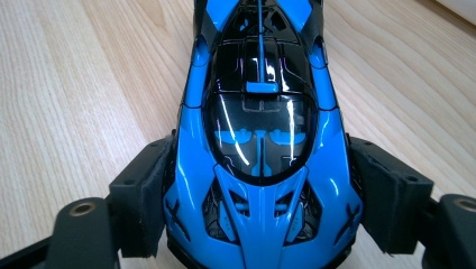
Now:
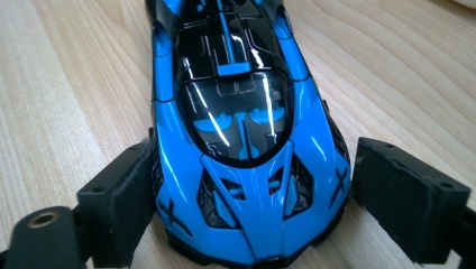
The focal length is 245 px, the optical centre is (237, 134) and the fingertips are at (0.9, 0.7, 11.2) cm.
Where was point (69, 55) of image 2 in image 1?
[116, 55]
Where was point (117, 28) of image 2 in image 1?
[159, 32]
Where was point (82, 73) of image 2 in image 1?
[129, 72]
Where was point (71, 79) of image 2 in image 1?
[119, 77]
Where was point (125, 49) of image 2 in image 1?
[167, 52]
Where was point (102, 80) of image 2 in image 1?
[147, 80]
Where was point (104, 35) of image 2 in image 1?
[148, 38]
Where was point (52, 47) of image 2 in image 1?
[100, 47]
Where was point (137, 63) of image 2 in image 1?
[179, 66]
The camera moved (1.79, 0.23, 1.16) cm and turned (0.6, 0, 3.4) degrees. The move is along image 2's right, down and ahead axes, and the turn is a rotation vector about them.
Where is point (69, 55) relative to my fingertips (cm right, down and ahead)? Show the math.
In image 1: (116, 55)
Lens distortion: small
With the camera's turn undone = (116, 55) rotated by (-0.6, 0, -3.4) degrees = (112, 65)
Parallax in x = 112 − 69 = 43 px
Pixels from centre = 112 − 237 = -125 px
Depth = (focal length × move right − pixels from centre × move ahead) ÷ parallax = (245 × 1.79 − (-125) × 1.16) ÷ 43 = (438.55 − (-145)) ÷ 43 = 583.55 ÷ 43 = 13.6 cm
Right of the camera ≈ -9.5 cm
Down from the camera ≈ -4.4 cm
From the fingertips = (right, down, depth) − fingertips = (-9.5, -4.4, 13.6) − (0.9, 0.7, 11.2) = (-10.4, -5.1, 2.4) cm
Would closing now pinch that exact spot? no
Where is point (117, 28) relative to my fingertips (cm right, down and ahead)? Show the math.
In image 1: (159, 32)
Lens distortion: small
With the camera's turn undone = (159, 32) rotated by (-0.6, 0, -3.4) degrees = (154, 40)
Parallax in x = 154 − 117 = 37 px
Pixels from centre = 154 − 237 = -83 px
Depth = (focal length × move right − pixels from centre × move ahead) ÷ parallax = (245 × 1.79 − (-83) × 1.16) ÷ 37 = (438.55 − (-96.28)) ÷ 37 = 534.83 ÷ 37 = 14.5 cm
Right of the camera = (x − centre x) × depth ÷ focal length = (117 − 237) × 14.5 ÷ 245 = -7.1 cm
Down from the camera = (y − centre y) × depth ÷ focal length = (28 − 134) × 14.5 ÷ 245 = -6.3 cm
From the fingertips = (right, down, depth) − fingertips = (-7.1, -6.3, 14.5) − (0.9, 0.7, 11.2) = (-8.0, -7.0, 3.3) cm
Would closing now pinch that exact spot? no
